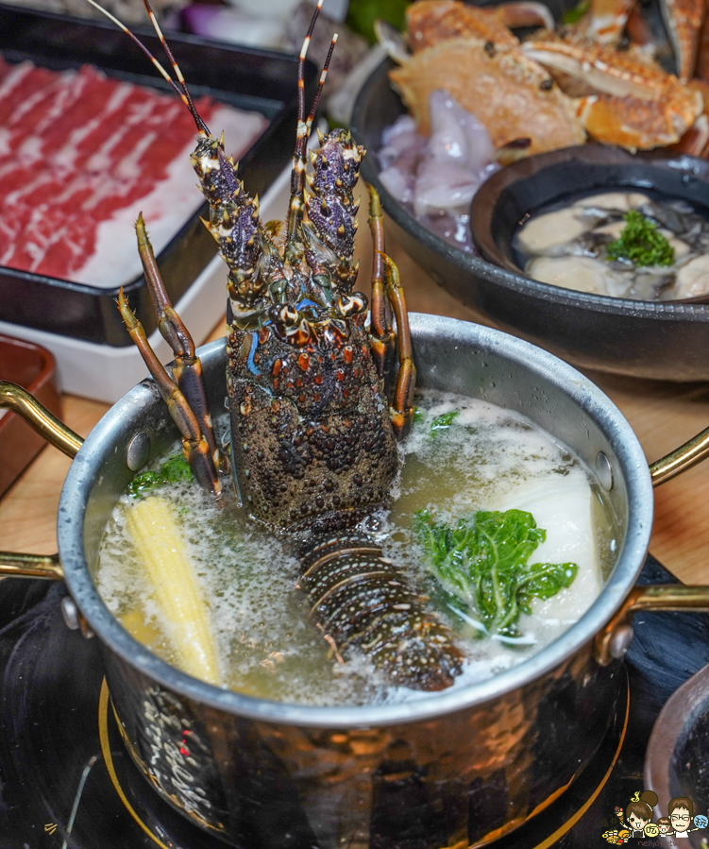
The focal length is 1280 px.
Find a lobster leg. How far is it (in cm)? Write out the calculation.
Pixel: (178, 344)
Edge pixels: (139, 215), (220, 465)
Apparent size = √((220 − 139)² + (465 − 215)²) = 263 px
Physical size ≈ 9.0 cm
Depth = focal length × physical size ÷ apparent size = 1280 × 9.0 ÷ 263 = 43.8 cm
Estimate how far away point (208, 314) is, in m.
0.621
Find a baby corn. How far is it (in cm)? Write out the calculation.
Pixel: (174, 586)
Edge pixels: (143, 500), (210, 683)
Apparent size = √((210 − 143)² + (683 − 500)²) = 195 px
Physical size ≈ 6.6 cm
Depth = focal length × physical size ÷ apparent size = 1280 × 6.6 ÷ 195 = 43.3 cm
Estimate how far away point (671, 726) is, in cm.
39.9
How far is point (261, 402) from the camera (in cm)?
45.0
